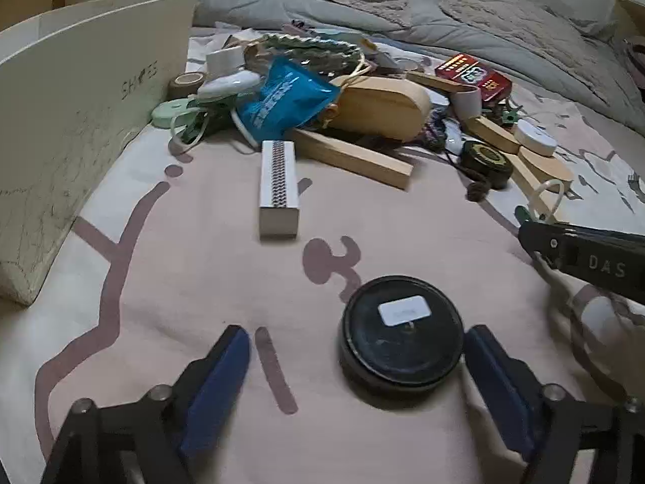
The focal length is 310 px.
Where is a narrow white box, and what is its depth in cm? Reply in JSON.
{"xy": [279, 189], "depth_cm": 14.6}
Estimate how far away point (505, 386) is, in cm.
7.6
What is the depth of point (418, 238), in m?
0.168
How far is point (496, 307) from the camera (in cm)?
14.4
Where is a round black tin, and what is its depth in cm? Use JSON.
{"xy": [402, 340], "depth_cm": 10.7}
